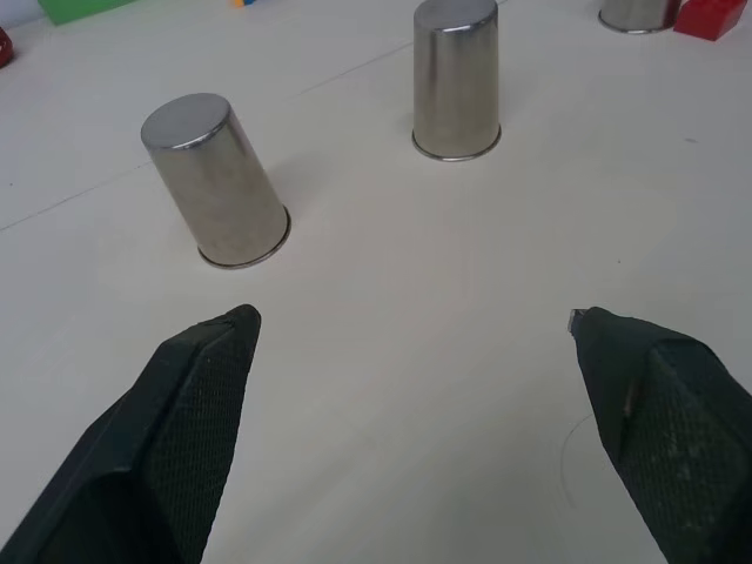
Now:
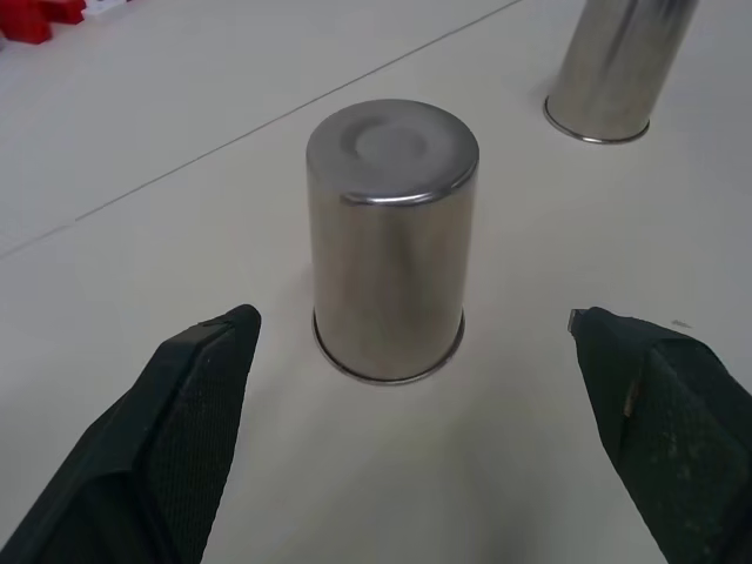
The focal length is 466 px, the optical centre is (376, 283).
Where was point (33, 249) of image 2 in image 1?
[284, 103]
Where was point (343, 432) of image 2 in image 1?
[464, 184]
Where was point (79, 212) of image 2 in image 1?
[308, 85]
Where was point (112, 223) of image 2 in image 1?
[328, 91]
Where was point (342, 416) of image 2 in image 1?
[464, 178]
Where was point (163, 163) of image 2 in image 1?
[358, 60]
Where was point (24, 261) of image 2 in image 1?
[280, 108]
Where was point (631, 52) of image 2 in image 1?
out of view
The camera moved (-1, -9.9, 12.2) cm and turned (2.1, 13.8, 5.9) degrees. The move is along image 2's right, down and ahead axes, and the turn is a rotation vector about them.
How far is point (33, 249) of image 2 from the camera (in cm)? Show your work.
In image 1: (284, 103)
Lens distortion: small
Without the rotation = (284, 103) rotated by (-2.1, -13.8, -5.9) degrees = (142, 125)
Shift in y = 125 - 249 = -124 px
Pixels from centre = 125 - 283 = -158 px
Depth = (focal length * move down - pixels from centre * move ahead) / shift = (466 * (-9.9) - (-158) * 12.2) / (-124) = (-4613.4 - (-1927.6)) / (-124) = -2685.8 / (-124) = 21.7 cm
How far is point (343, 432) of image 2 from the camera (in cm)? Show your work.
In image 1: (464, 184)
Lens distortion: small
Without the rotation = (464, 184) rotated by (-2.1, -13.8, -5.9) degrees = (341, 200)
Shift in y = 200 - 432 = -232 px
Pixels from centre = 200 - 283 = -83 px
Depth = (focal length * move down - pixels from centre * move ahead) / shift = (466 * (-9.9) - (-83) * 12.2) / (-232) = (-4613.4 - (-1012.6)) / (-232) = -3600.8 / (-232) = 15.5 cm
